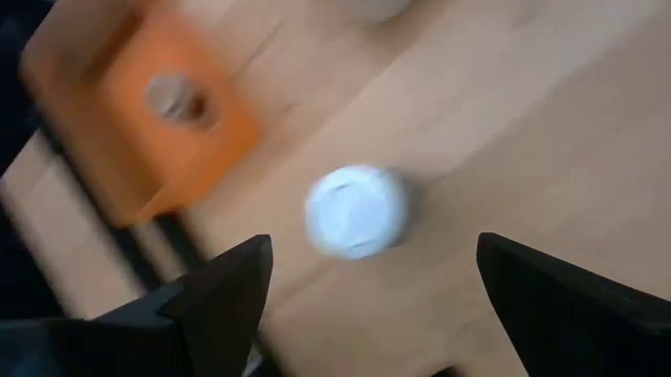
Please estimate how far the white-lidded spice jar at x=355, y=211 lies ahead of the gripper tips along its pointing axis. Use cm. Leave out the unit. 5.2
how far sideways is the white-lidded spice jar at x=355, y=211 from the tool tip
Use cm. left by 0.2
